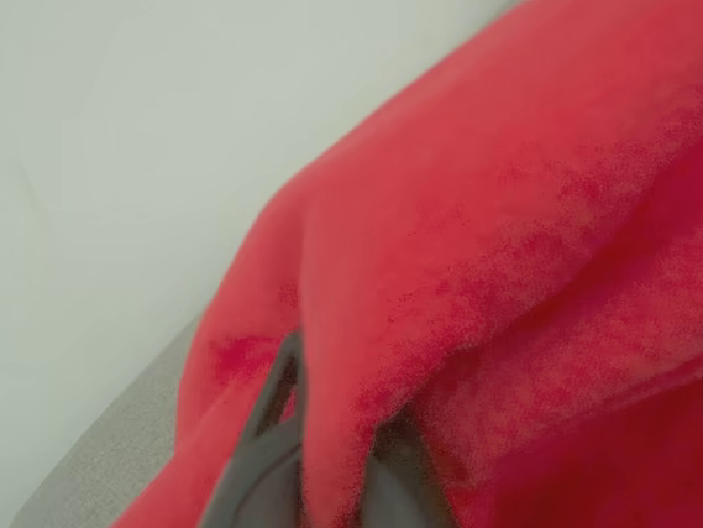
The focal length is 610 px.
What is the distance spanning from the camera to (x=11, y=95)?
37.1cm

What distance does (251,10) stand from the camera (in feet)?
1.589

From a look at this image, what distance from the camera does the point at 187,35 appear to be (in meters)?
0.452

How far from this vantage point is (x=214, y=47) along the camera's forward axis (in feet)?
1.541

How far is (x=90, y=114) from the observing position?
41.5cm

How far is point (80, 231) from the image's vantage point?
1.407 ft

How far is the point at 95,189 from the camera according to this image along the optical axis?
43.0cm

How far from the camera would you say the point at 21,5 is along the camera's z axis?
0.363 meters

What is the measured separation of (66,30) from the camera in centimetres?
38.6
